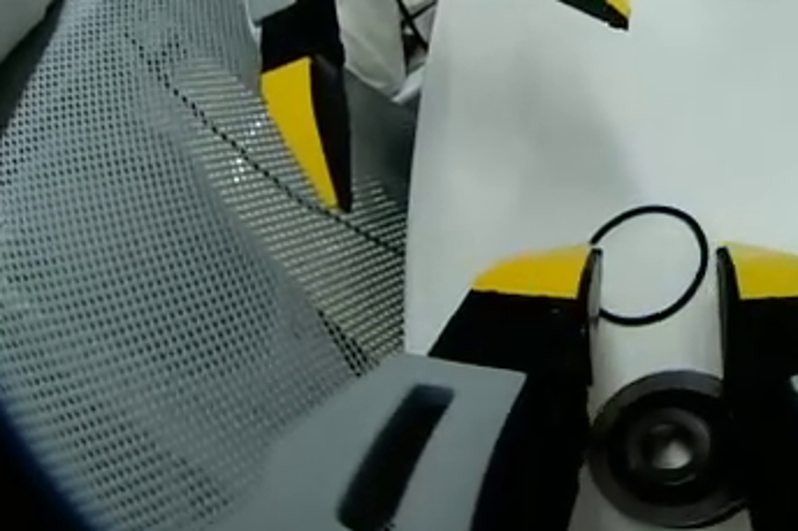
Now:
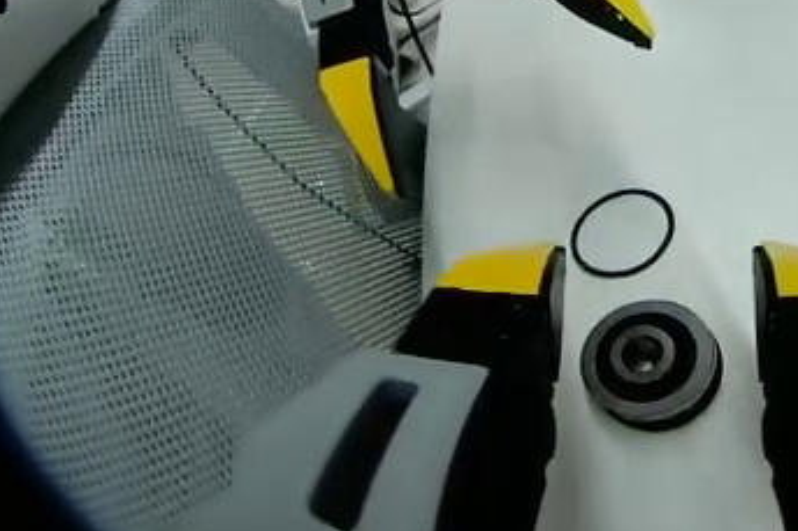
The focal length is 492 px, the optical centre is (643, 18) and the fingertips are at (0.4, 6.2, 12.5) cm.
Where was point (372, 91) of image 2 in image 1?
[313, 96]
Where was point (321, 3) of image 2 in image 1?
out of view
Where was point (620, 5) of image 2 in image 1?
out of view
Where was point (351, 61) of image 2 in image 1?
[292, 62]
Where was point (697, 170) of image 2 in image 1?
[706, 169]
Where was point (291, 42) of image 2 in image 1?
[245, 37]
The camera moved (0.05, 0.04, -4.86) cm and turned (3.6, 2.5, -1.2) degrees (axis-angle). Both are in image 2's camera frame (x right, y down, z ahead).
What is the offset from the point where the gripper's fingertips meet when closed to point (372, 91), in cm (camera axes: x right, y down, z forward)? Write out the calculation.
Same point in image 1: (313, 96)
Lens distortion: too large to triangulate
Estimated depth ≈ 14.3 cm
Right of the camera ≈ -8.9 cm
Down from the camera ≈ 2.4 cm
Offset = (right, down, depth) − fingertips = (-8.9, 2.4, 14.3) − (0.4, 6.2, 12.5) = (-9.3, -3.8, 1.8) cm
Is that point where the fingertips would close? no
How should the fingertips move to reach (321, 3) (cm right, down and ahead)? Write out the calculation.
Same point in image 1: out of view, so can't triangulate
Estimated depth ≈ 15.8 cm
Right of the camera ≈ -12.2 cm
Down from the camera ≈ -0.6 cm
Offset = (right, down, depth) − fingertips = (-12.2, -0.6, 15.8) − (0.4, 6.2, 12.5) = (-12.6, -6.8, 3.3) cm
Is that point where the fingertips would close? no
